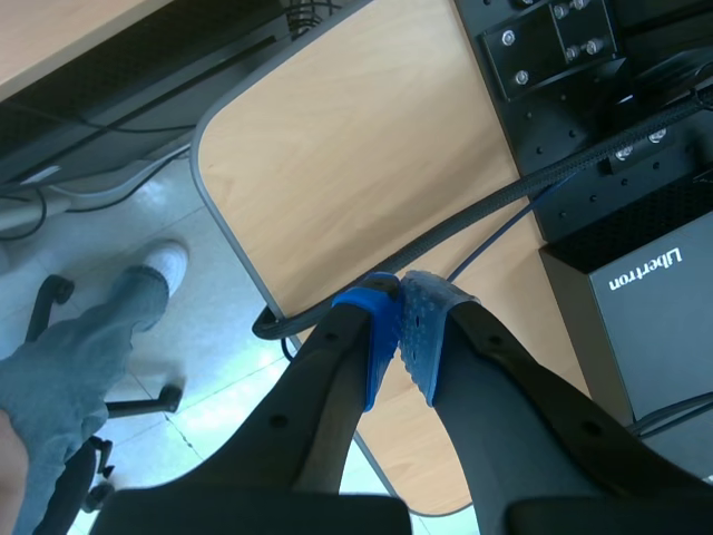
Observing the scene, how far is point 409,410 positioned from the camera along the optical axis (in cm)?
43.2

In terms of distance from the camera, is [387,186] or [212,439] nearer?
[387,186]

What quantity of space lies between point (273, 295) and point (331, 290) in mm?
51

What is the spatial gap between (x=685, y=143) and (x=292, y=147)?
33.0 centimetres

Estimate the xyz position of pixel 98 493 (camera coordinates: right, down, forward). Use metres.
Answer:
(-0.730, 0.608, 1.211)

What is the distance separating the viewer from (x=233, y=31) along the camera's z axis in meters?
0.47

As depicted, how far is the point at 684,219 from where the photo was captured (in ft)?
1.07

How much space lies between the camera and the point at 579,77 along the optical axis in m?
0.34

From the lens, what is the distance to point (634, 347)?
343mm

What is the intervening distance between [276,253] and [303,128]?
0.10 m

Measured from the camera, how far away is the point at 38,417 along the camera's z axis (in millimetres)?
626

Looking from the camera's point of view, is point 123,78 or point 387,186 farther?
point 123,78

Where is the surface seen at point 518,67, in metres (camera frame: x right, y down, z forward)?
(0.120, -0.157, 0.327)

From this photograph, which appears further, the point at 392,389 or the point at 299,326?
the point at 392,389

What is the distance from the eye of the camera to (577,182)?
1.210 ft

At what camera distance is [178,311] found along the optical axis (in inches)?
43.87

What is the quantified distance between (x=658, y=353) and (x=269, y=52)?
56.5 cm

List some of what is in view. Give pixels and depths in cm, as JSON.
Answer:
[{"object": "pale floor", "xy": [224, 368], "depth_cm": 117.0}]
